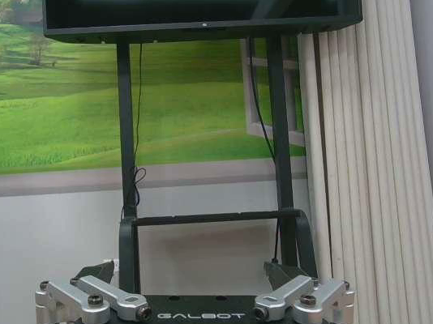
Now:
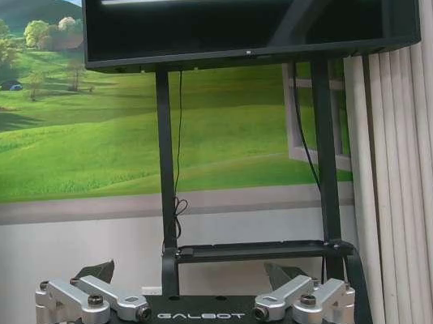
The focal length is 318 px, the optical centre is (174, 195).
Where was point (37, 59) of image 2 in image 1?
out of view
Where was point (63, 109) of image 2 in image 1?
[25, 83]
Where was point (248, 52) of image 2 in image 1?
[204, 24]
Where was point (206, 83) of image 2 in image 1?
[168, 59]
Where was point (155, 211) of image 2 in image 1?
[115, 184]
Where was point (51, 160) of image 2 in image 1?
[12, 134]
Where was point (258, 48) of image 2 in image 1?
[214, 21]
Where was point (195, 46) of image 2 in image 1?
[152, 17]
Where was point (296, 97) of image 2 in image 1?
[253, 75]
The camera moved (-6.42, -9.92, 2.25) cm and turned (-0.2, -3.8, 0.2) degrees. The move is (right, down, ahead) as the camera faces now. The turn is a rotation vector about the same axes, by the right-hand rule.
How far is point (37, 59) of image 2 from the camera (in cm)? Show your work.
Same point in image 1: out of view, so can't triangulate
Estimated depth ≈ 121.9 cm
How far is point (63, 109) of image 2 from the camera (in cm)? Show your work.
Same point in image 1: (25, 83)
Lens distortion: small
Corrected for the turn = (25, 83) rotated by (0.2, 3.8, -0.2) degrees = (49, 85)
Disparity in y = 85 - 109 = -24 px
Pixels from centre = 85 - 195 = -110 px
Depth = (focal length × move down - pixels from centre × move ahead) / disparity = (318 × (-9.92) - (-110) × 2.25) / (-24) = (-3154.56 - (-247.5)) / (-24) = -2907.06 / (-24) = 121.1 cm
